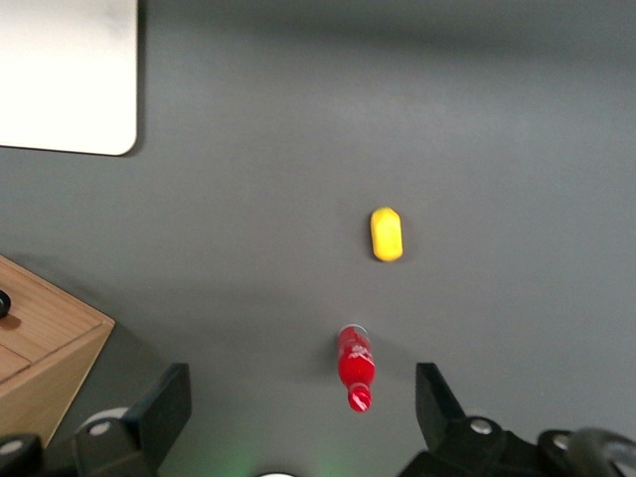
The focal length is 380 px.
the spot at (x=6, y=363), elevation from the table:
18.4 cm.
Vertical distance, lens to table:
61.2 cm.
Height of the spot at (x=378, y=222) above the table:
4.0 cm.
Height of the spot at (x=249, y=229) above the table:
0.0 cm.
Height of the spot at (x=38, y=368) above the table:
16.8 cm.
